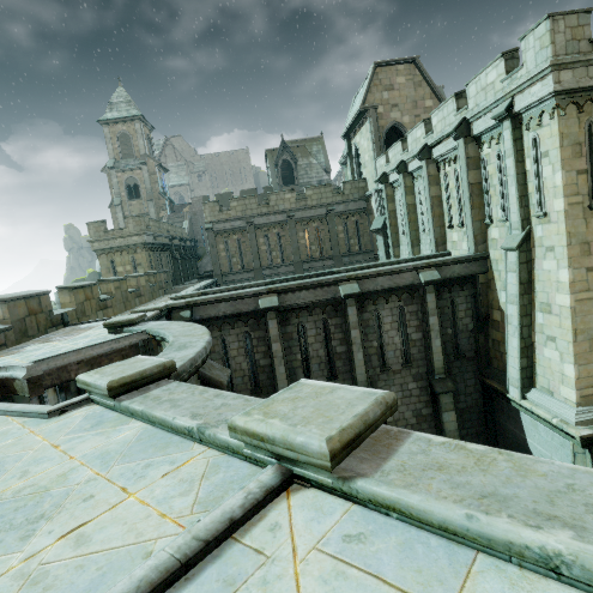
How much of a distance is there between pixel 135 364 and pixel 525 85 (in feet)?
44.3

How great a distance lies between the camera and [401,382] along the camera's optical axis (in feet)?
53.4

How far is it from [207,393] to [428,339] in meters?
13.6

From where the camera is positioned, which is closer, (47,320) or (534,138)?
(534,138)

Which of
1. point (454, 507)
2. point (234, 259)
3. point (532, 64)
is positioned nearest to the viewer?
point (454, 507)

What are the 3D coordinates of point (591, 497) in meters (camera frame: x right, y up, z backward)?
(1.46, -0.99, -1.93)

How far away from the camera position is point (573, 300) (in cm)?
1170

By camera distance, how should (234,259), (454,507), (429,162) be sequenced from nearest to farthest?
(454,507), (429,162), (234,259)

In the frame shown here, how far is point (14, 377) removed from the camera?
26.8 ft

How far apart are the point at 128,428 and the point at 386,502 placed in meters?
2.93

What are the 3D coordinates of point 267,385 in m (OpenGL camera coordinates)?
(-1.20, -3.66, -15.87)

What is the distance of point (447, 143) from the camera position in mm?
17073

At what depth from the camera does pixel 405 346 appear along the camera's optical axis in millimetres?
16284

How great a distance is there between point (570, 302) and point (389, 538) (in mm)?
12428

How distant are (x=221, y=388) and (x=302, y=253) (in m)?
24.8

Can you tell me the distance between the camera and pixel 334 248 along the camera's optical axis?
30.8 meters

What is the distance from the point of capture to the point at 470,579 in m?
1.77

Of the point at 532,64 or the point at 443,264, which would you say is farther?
the point at 443,264

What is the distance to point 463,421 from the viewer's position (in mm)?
16529

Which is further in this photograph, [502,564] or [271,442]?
[271,442]

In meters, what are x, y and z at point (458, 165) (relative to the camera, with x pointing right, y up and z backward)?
(7.13, 5.78, -16.98)

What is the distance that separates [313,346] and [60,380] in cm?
948

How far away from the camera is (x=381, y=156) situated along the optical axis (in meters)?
26.0
